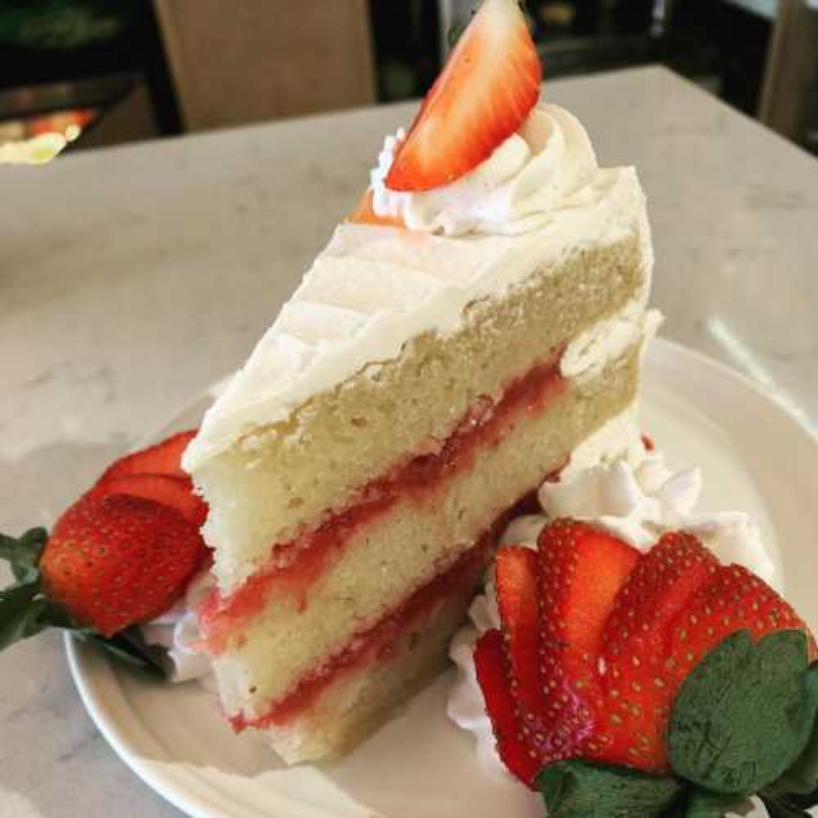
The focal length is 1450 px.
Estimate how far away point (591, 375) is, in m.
0.31
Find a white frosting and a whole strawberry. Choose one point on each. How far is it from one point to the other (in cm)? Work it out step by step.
White frosting: at (400, 303), depth ≈ 25.9 cm
Whole strawberry: at (120, 560), depth ≈ 27.5 cm
Gap across the image ≈ 7.1 cm
Depth gap = 27.5 - 25.9 = 1.6 cm
Straight-line distance = √(gap across the image² + depth gap²) = √(7.1² + 1.6²) = 7.3 cm
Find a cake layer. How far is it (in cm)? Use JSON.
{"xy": [403, 401], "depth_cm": 26.5}
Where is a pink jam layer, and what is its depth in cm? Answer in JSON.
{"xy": [375, 504], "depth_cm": 27.1}
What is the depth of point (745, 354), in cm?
38.3
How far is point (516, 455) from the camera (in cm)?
30.0
